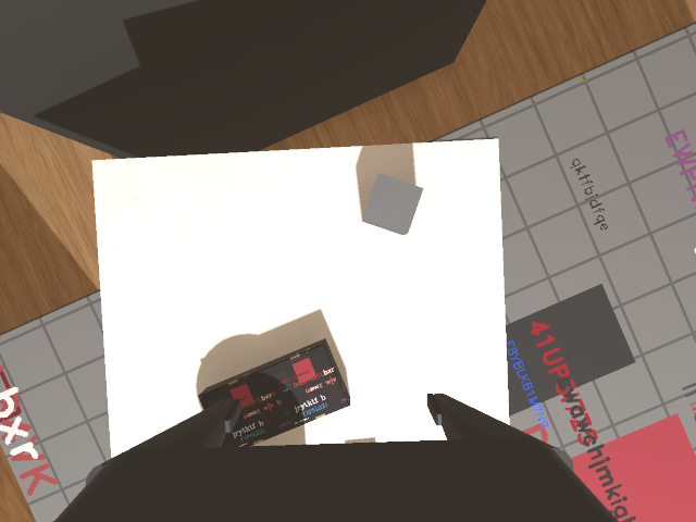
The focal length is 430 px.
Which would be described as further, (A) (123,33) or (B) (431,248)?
(A) (123,33)

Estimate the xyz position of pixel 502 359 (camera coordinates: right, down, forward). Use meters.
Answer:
(0.123, 0.078, 0.344)

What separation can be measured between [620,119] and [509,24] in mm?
963

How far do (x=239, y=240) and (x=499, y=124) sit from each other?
8.85 inches

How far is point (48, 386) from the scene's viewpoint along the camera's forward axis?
1.157 ft

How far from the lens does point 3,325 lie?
117.8 cm

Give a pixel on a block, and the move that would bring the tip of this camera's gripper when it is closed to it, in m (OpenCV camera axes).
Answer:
(392,204), offset (0.036, -0.088, 0.161)

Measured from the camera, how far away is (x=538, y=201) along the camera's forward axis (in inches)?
13.42

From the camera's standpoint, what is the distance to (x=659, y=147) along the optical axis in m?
0.338

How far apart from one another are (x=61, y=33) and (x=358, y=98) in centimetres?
72.3

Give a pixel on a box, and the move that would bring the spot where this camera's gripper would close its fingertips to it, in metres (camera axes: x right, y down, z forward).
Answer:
[281, 394], offset (-0.046, 0.053, 0.180)

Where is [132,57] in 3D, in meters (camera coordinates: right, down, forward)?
(-0.278, -0.262, 0.557)

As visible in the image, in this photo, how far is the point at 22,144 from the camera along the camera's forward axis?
1.163 meters

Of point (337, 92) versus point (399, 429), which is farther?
point (337, 92)

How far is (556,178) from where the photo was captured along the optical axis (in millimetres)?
340

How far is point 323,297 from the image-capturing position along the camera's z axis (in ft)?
1.132

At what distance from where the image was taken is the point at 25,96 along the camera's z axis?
1.776 feet

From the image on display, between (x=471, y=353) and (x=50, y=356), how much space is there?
0.340 metres
